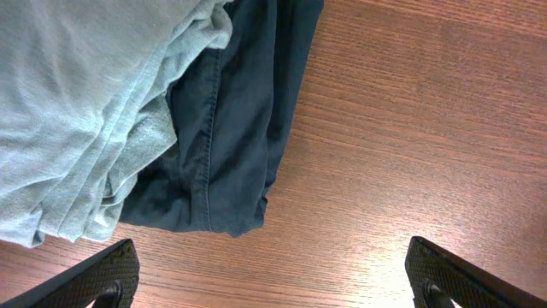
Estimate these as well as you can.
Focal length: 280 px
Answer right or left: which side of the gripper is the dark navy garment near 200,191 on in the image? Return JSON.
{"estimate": "left"}
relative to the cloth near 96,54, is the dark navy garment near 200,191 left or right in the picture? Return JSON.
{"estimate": "right"}
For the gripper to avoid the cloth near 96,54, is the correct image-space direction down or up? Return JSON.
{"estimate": "down"}
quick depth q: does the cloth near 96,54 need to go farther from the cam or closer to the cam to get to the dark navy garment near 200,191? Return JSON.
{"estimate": "farther"}
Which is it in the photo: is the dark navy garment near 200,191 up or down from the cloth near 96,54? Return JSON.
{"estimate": "down"}
